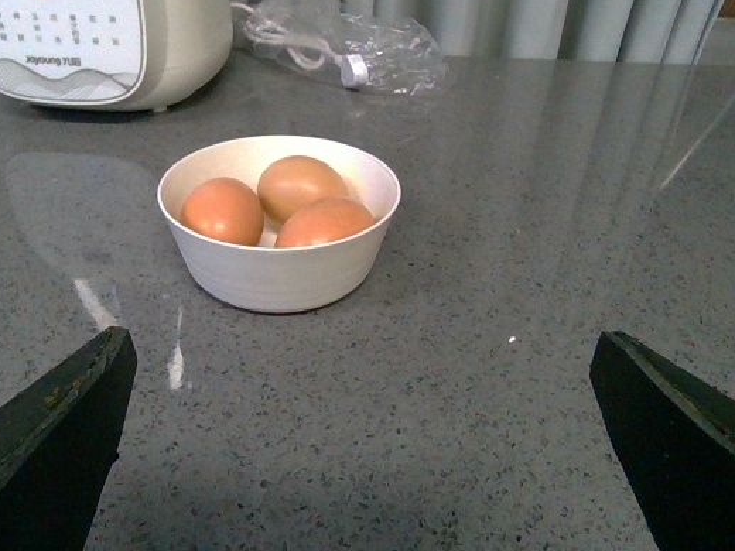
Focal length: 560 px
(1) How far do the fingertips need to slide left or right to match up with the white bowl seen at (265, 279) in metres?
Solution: 0.027 meters to the left
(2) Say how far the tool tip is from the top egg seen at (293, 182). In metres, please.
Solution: 0.198 meters
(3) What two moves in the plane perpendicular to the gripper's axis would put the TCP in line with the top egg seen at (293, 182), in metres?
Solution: 0.016 meters to the left, 0.061 meters down
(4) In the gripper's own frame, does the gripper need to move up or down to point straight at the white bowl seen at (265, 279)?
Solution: down
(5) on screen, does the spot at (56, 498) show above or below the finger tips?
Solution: below
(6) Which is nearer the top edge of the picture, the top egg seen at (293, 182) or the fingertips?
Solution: the top egg seen at (293, 182)
